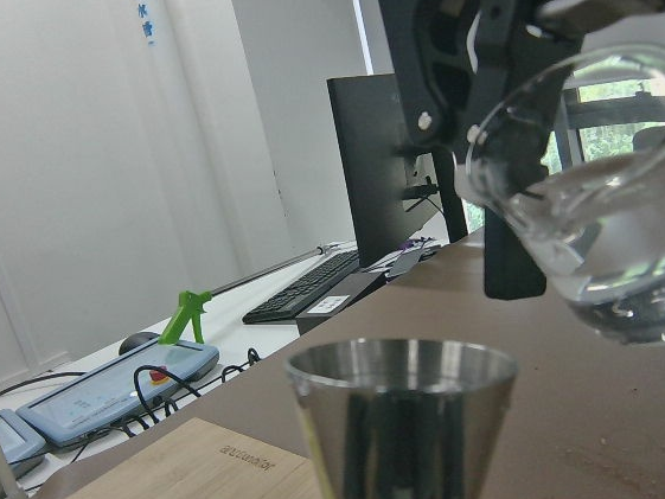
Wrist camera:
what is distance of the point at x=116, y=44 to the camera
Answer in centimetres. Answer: 264.9 centimetres
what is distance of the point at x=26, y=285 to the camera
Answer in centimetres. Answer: 233.3 centimetres
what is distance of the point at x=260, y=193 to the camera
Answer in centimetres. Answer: 249.3 centimetres
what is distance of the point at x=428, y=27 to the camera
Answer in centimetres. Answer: 17.6 centimetres
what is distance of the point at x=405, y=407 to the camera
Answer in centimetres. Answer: 15.3 centimetres
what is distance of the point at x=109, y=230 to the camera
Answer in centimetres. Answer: 260.8 centimetres
